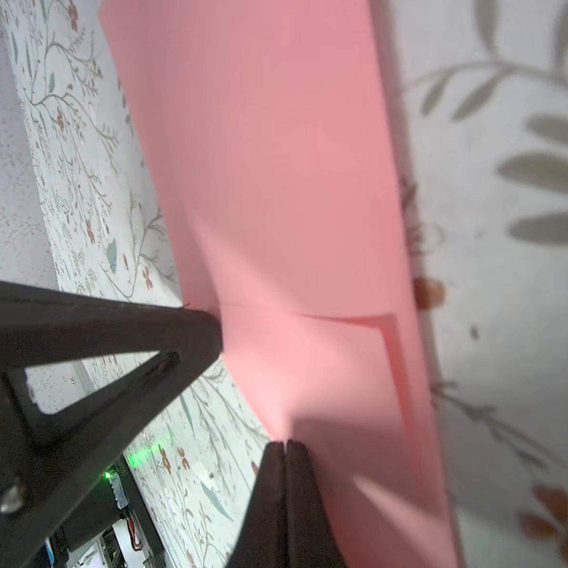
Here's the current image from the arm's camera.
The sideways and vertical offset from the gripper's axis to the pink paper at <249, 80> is 0.7 cm left and 9.2 cm up.
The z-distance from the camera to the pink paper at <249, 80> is 7.2 cm.
